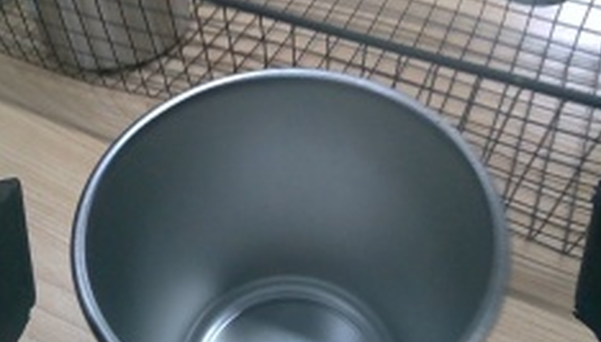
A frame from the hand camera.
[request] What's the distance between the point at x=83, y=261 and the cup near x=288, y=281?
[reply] ~85 mm
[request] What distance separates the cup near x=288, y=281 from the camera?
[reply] ~180 mm
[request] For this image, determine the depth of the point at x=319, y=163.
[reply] ~155 mm
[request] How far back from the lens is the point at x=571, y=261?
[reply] ~224 mm
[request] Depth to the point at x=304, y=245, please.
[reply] ~173 mm
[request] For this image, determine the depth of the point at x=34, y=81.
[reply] ~293 mm
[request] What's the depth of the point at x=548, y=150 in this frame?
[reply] ~257 mm
